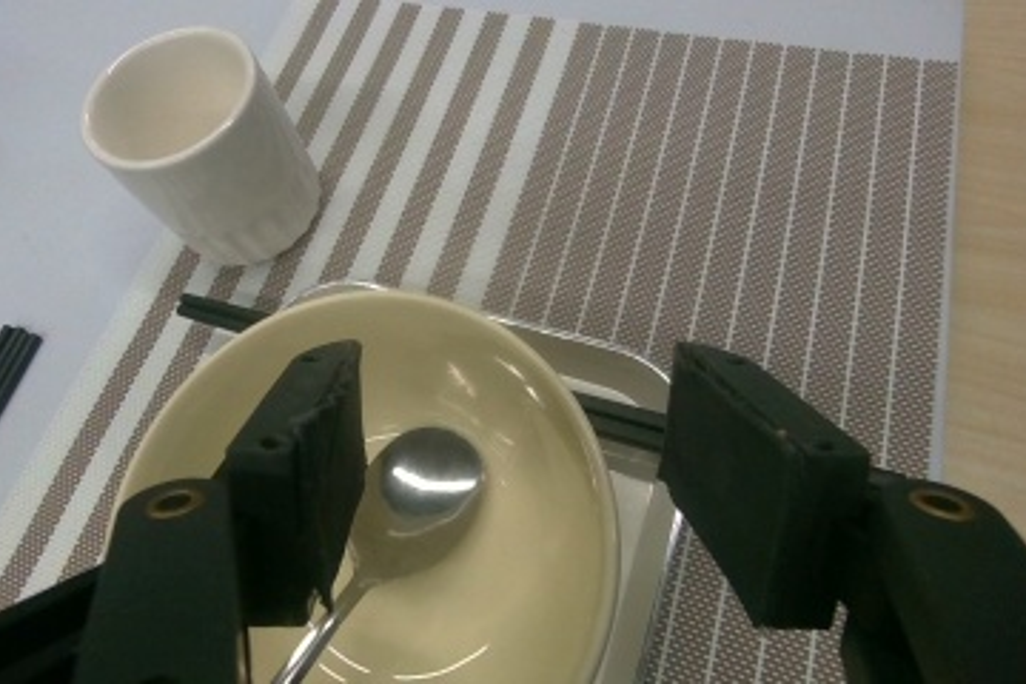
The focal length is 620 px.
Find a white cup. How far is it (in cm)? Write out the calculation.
Position in the image: (200, 163)
Opposite edges: (148, 208), (269, 87)
Size in pixels = √((269 - 148)² + (208 - 87)²) = 171 px
Physical size ≈ 6.0 cm
Depth = focal length × physical size / size in pixels = 620 × 6.0 / 171 = 21.8 cm
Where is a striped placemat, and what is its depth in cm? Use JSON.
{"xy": [648, 189], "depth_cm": 24.4}
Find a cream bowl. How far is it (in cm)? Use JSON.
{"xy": [497, 619], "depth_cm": 17.8}
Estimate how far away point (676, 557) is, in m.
0.192
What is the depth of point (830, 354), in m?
0.209
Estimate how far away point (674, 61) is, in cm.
26.7
